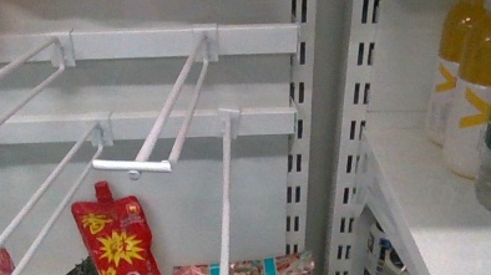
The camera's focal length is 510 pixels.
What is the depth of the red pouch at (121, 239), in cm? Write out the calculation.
Physical size ≈ 8.8 cm
Edges: (89, 251), (150, 229)
Size in pixels = √((150 - 89)² + (251 - 229)²) = 65 px
Depth = focal length × physical size / size in pixels = 510 × 8.8 / 65 = 69.0 cm
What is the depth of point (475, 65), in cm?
46.7
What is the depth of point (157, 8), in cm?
53.2
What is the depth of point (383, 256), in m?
0.641
